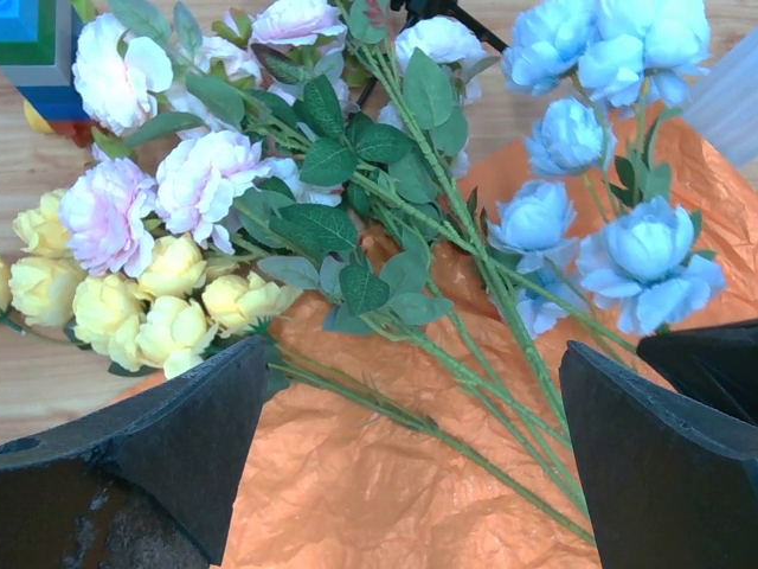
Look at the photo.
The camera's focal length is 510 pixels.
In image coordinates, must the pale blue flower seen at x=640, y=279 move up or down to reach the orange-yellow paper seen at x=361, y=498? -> Down
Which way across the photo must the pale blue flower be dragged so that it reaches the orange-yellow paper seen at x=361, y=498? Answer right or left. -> Left
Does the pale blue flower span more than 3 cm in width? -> Yes
